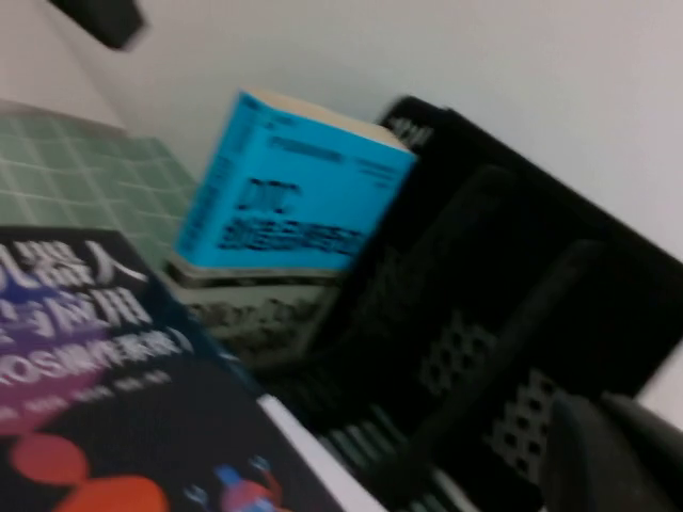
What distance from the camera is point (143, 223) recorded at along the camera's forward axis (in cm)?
64.8

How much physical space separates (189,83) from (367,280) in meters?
0.347

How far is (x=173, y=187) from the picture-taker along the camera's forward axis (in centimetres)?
73.7

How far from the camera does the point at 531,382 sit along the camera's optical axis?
0.491m

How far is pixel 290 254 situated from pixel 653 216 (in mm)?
287

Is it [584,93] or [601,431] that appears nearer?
[601,431]

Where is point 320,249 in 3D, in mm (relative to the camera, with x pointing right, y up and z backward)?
(-10, 12, -537)

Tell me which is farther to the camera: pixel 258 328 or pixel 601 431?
pixel 258 328

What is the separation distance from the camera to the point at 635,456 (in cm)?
9.1

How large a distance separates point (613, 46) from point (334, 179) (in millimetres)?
251

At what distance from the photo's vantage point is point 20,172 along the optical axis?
23.47 inches

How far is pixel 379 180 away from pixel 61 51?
20.77 inches

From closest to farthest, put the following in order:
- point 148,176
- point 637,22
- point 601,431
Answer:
point 601,431, point 637,22, point 148,176

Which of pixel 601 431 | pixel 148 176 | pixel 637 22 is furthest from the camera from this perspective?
pixel 148 176

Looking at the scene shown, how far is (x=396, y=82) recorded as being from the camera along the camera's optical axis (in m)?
0.621

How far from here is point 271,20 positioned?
69.2cm

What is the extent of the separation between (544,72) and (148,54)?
1.570ft

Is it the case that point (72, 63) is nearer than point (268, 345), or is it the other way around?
point (268, 345)

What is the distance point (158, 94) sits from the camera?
789 millimetres

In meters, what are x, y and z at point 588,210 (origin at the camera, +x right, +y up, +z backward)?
(0.185, 0.038, -0.469)

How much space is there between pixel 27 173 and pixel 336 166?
1.017 feet

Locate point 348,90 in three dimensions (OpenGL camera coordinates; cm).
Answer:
(1.6, 17.4, -64.9)

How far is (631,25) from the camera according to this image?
51.3cm
